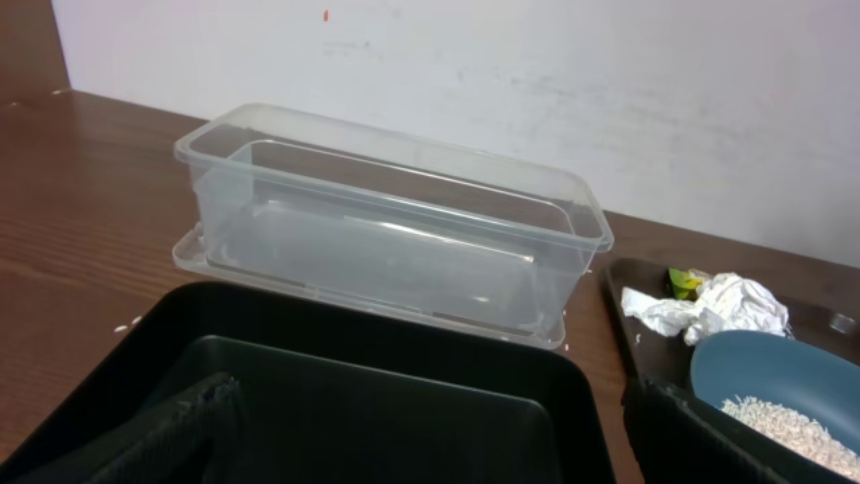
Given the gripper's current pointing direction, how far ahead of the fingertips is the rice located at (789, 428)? 16 cm
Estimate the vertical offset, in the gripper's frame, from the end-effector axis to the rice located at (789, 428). down: 19 cm
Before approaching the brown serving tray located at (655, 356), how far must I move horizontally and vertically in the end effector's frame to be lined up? right: 19 cm and down: 18 cm
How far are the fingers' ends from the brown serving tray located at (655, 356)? 34 cm
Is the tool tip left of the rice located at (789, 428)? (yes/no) yes
